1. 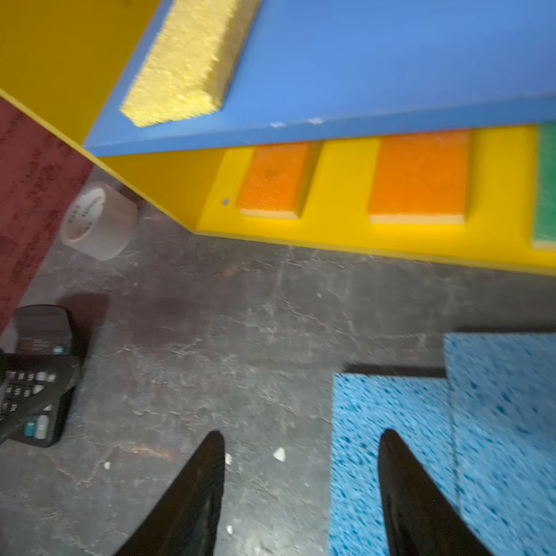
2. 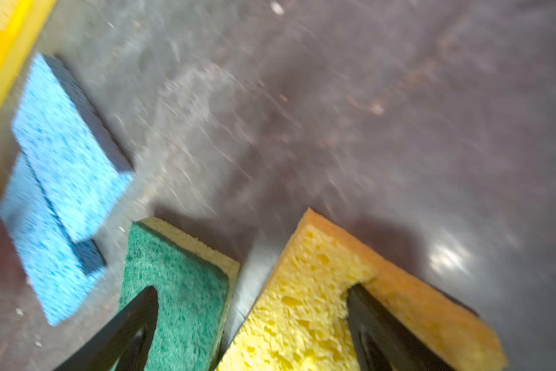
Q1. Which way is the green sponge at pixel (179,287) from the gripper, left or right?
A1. Left.

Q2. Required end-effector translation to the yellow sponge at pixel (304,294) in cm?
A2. Right by 2.4 centimetres; up by 0.7 centimetres; back by 0.4 centimetres.

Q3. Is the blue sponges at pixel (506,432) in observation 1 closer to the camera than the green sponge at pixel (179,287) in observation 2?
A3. No.

